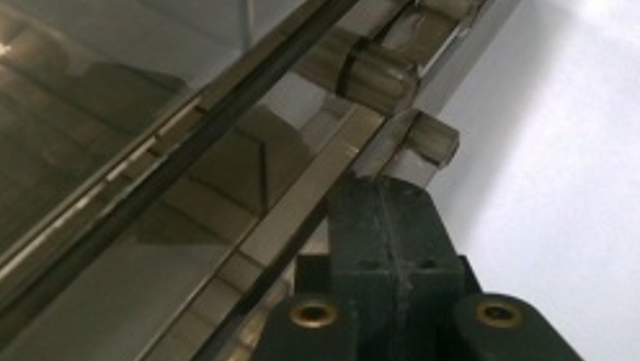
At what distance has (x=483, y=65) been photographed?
176mm

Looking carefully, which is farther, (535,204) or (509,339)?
(535,204)

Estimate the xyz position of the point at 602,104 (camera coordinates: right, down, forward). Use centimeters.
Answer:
(8.7, -2.3, 17.2)

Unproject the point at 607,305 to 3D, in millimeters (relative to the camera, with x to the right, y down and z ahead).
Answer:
(69, 30, 133)

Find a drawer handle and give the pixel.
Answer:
(427, 140)

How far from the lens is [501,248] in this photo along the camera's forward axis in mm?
138

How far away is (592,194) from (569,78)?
0.045 metres

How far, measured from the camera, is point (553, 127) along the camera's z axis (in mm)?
164

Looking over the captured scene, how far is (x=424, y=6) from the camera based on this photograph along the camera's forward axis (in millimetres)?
95

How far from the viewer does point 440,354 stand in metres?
0.069

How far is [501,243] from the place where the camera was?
0.456 ft

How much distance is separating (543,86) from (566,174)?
3.4 cm

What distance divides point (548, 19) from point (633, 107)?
0.140ft

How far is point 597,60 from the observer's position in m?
0.183

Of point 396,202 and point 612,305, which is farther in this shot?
point 612,305

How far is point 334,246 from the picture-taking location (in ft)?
0.257

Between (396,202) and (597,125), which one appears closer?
(396,202)

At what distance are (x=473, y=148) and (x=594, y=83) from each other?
0.175 ft
